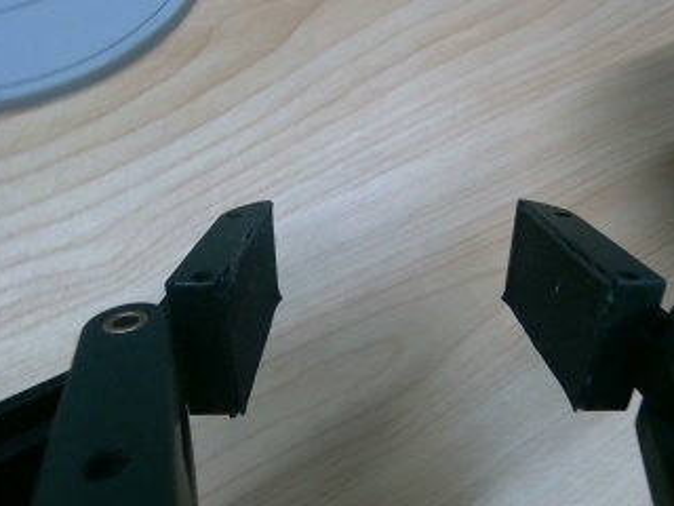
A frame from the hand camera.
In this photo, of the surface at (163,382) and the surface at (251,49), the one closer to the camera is the surface at (163,382).
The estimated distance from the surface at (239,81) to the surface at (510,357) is 12.3 centimeters.
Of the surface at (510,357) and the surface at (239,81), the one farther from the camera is the surface at (239,81).
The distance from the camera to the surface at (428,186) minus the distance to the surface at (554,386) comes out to 2.5 centimeters.
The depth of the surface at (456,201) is 14.1 centimeters.
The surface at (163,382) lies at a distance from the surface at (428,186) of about 10.3 centimeters.
